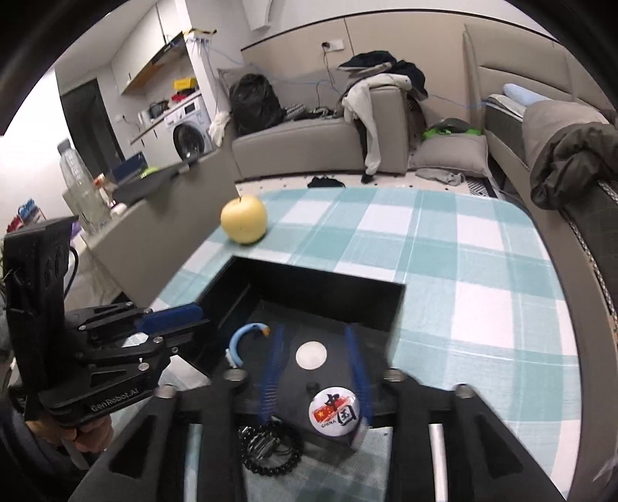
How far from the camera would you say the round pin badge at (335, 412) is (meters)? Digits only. 0.164
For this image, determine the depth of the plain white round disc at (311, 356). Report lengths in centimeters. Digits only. 21.2
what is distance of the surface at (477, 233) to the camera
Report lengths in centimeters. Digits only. 28.5
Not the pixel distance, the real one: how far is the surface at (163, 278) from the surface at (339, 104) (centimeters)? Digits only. 123.1
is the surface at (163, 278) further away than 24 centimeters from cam yes
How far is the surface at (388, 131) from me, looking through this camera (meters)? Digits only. 1.044
